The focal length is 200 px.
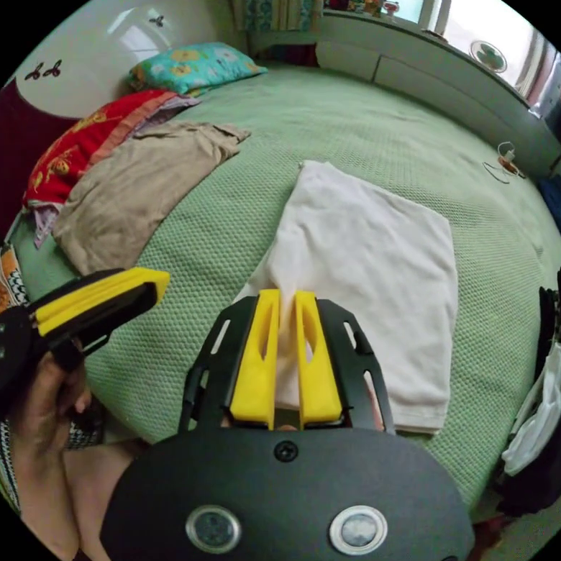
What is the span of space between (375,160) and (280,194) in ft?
0.691

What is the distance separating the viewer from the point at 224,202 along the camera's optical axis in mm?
273

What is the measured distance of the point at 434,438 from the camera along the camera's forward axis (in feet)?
0.456

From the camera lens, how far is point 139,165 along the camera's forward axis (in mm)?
288

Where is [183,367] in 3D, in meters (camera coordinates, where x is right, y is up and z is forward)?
(-0.109, -0.093, 0.196)

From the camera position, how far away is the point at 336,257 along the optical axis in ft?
0.704

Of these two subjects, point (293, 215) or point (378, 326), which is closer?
point (378, 326)

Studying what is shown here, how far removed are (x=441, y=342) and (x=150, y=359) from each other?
341mm

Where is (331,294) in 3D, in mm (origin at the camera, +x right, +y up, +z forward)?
(52, -14, 201)

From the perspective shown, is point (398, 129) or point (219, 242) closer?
point (219, 242)

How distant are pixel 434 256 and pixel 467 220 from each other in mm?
169

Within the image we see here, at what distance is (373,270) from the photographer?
0.211 meters

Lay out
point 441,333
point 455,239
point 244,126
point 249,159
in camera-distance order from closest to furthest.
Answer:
point 441,333 → point 455,239 → point 249,159 → point 244,126

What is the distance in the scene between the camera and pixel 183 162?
29.0 centimetres

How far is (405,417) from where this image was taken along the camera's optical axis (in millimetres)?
148

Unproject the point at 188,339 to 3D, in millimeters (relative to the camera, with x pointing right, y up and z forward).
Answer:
(-103, -64, 206)

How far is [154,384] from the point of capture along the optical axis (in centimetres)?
19.0

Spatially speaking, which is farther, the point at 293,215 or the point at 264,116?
the point at 264,116

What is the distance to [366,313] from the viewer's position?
0.194 metres

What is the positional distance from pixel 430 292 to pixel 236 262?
9.38 inches

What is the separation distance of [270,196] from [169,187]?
159 millimetres

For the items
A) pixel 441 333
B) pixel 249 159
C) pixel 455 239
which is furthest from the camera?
pixel 249 159

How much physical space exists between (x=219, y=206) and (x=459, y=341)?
365mm
